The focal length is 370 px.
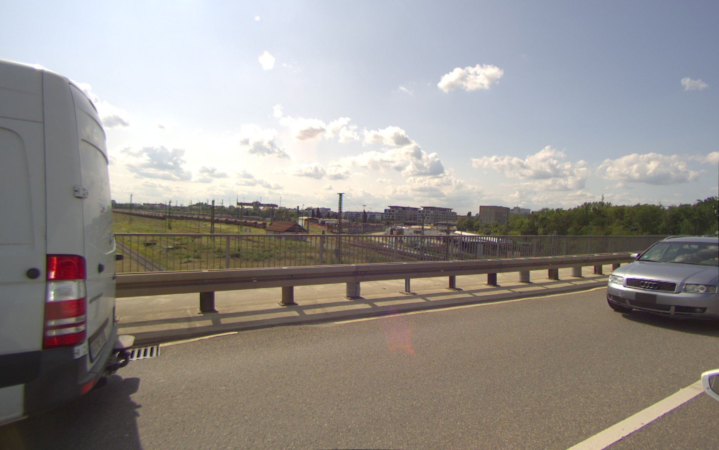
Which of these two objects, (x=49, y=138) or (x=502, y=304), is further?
(x=502, y=304)

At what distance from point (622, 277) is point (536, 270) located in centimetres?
484

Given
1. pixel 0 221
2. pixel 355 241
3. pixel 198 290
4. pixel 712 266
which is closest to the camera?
pixel 0 221

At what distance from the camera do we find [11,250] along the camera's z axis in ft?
7.37

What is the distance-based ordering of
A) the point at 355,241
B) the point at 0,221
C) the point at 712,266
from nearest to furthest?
1. the point at 0,221
2. the point at 712,266
3. the point at 355,241

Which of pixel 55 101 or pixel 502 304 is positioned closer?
pixel 55 101

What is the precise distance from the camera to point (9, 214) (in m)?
2.25

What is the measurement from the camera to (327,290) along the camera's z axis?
25.4ft

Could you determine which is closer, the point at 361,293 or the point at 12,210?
the point at 12,210

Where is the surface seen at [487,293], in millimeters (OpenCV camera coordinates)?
(2765, 1396, 8172)

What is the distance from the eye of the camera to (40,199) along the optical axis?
2332mm

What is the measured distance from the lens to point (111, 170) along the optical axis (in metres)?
2.52

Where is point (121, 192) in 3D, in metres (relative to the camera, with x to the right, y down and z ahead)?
(-1.68, -0.24, 2.58)

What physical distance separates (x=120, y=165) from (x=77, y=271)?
741mm

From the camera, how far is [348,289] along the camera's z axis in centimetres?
708

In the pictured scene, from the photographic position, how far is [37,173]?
2337 millimetres

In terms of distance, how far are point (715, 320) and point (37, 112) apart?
8932 mm

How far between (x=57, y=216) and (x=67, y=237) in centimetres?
15

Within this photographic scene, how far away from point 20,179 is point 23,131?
0.28 metres

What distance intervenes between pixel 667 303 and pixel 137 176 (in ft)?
24.7

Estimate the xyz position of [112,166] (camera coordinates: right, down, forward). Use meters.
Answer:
(-1.73, -0.41, 2.55)

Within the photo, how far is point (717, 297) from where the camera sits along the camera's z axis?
19.0 ft

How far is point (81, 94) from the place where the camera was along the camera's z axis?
98.9 inches
